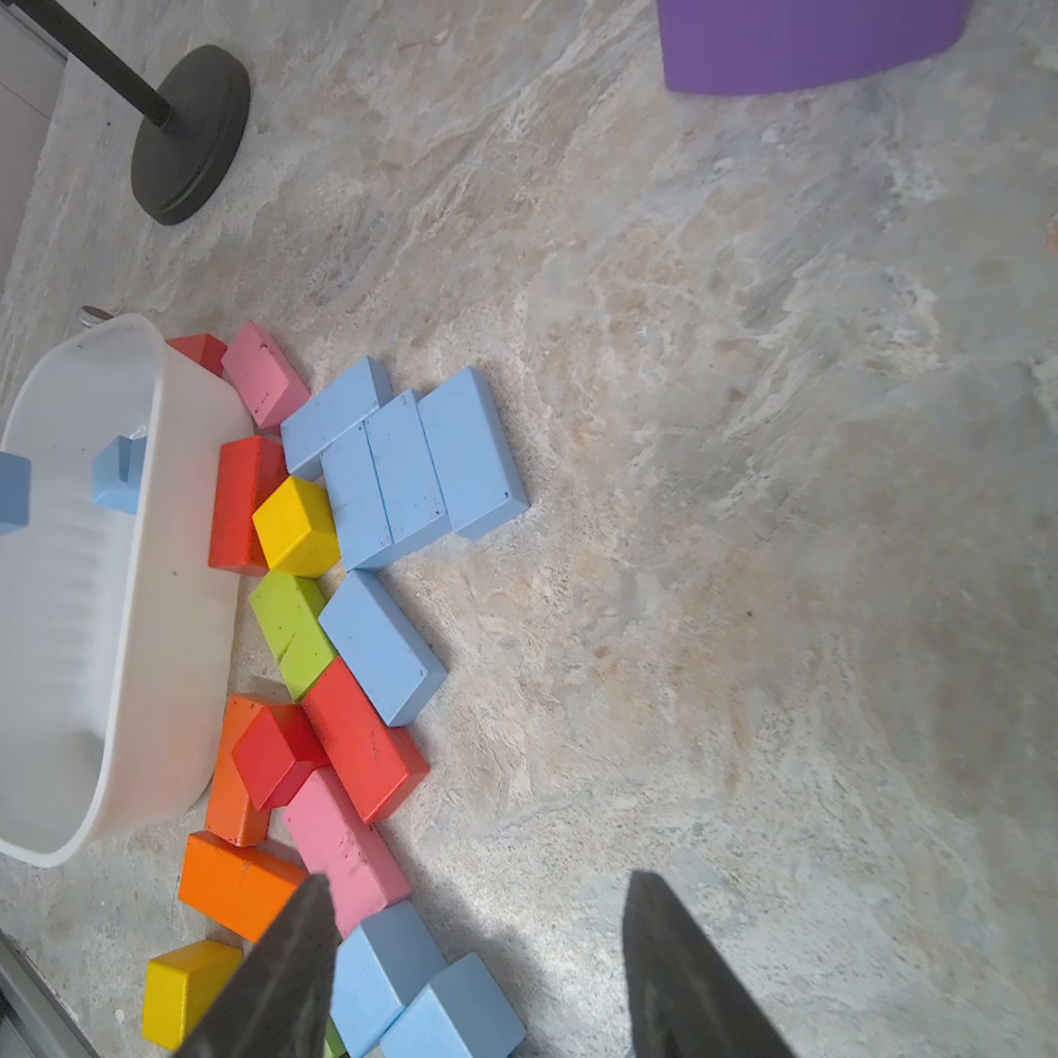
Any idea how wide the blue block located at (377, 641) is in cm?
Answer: 3.3 centimetres
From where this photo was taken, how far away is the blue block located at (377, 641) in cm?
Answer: 25.2 centimetres
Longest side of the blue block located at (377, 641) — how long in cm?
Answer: 6.4 centimetres
